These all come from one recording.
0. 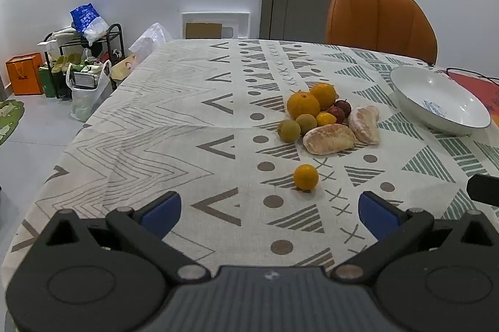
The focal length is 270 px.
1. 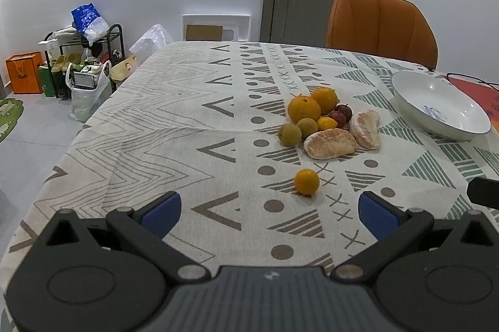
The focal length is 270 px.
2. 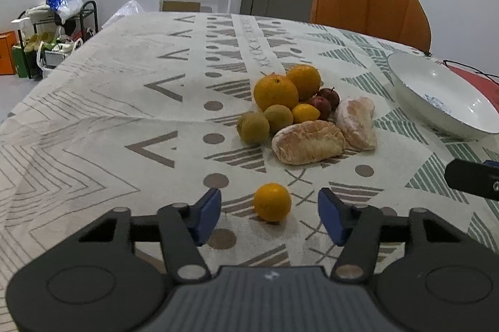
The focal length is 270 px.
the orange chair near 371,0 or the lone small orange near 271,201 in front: the lone small orange
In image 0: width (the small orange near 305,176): 26 mm
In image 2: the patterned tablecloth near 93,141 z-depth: 192 mm
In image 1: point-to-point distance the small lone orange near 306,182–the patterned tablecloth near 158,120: 206 mm
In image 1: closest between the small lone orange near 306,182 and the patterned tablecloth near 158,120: the small lone orange
